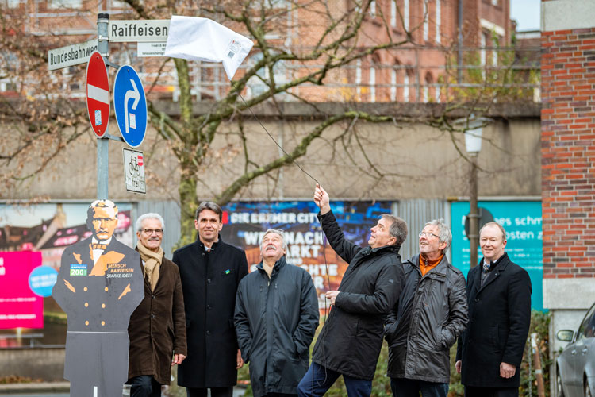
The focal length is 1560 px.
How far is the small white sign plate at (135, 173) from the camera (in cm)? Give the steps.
Edges: (132, 149), (135, 192)
Physical size ≈ 34.8 cm
Size in the image = sqrt((135 - 132)^2 + (192 - 149)^2) = 43 px
Depth = focal length * physical size / size in the image = 1560 * 34.8 / 43 = 1262.5 cm
